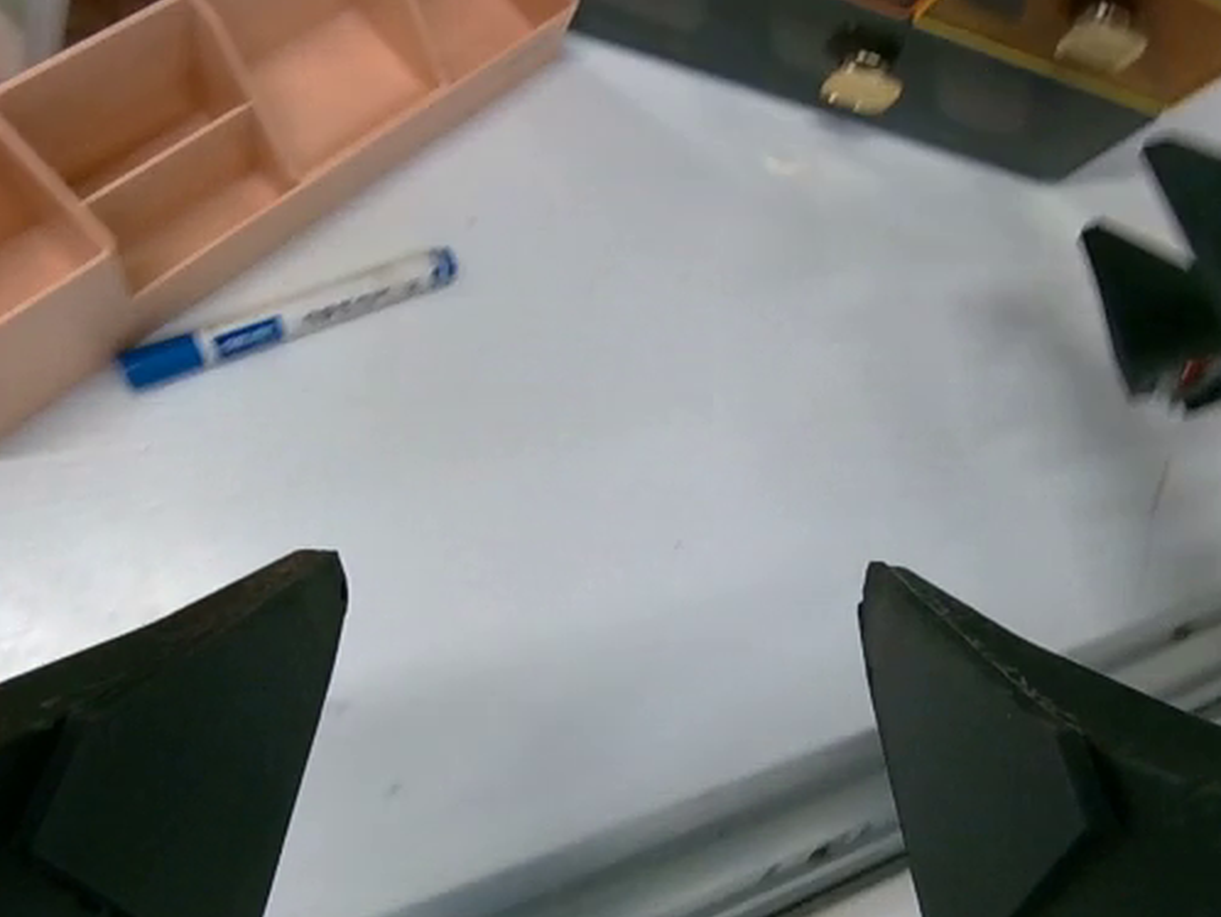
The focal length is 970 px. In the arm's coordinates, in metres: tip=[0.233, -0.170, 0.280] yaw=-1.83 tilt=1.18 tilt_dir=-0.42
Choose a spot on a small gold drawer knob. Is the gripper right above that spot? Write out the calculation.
Small gold drawer knob: at (861, 87)
Spot straight below the gripper: (371, 668)
Offset right in the picture ≈ 0.213 m
Offset up in the picture ≈ 0.297 m
Picture right, in the arm's axes = (cos(yaw), sin(yaw)) = (cos(-1.83), sin(-1.83)) = (-0.256, -0.967)
Picture up, in the arm's axes = (-sin(yaw), cos(yaw)) = (0.967, -0.256)
Move = offset right × picture right + offset up × picture up = 0.213 × (-0.256, -0.967) + 0.297 × (0.967, -0.256) = (0.233, -0.282) m
Target = tip + move = (0.233, -0.170) + (0.233, -0.282) = (0.466, -0.452) m
Length of the move = √(0.233² + (-0.282)²) = 0.366 m
Lined up (within 0.02 m)? 0.366 ≥ 0.02, so no
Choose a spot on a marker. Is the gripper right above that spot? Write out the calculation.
Marker: at (415, 275)
Spot straight below the gripper: (371, 668)
Offset right in the picture ≈ 0.002 m
Offset up in the picture ≈ 0.166 m
Picture right, in the arm's axes = (cos(yaw), sin(yaw)) = (cos(-1.83), sin(-1.83)) = (-0.256, -0.967)
Picture up, in the arm's axes = (-sin(yaw), cos(yaw)) = (0.967, -0.256)
Move = offset right × picture right + offset up × picture up = 0.002 × (-0.256, -0.967) + 0.166 × (0.967, -0.256) = (0.160, -0.044) m
Target = tip + move = (0.233, -0.170) + (0.160, -0.044) = (0.393, -0.214) m
Length of the move = √(0.160² + (-0.044)²) = 0.166 m
Lined up (within 0.02 m)? 0.166 ≥ 0.02, so no
